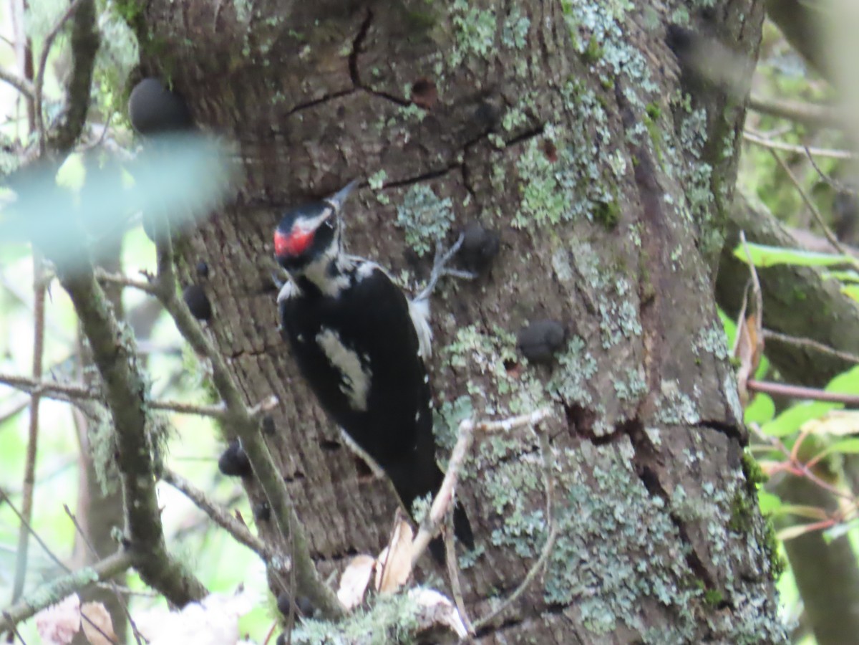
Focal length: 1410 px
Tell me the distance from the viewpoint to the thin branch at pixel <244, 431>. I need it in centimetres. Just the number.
58.6
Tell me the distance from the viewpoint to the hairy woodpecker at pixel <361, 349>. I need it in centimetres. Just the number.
86.0
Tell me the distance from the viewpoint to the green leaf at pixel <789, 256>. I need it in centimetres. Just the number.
76.9
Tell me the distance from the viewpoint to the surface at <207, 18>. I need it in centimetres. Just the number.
73.5
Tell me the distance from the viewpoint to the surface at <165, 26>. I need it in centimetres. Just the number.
74.2
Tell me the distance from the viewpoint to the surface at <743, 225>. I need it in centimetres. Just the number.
105.8
